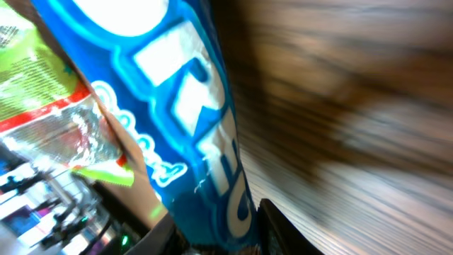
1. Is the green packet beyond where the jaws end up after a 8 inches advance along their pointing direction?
no
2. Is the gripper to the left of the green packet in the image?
no
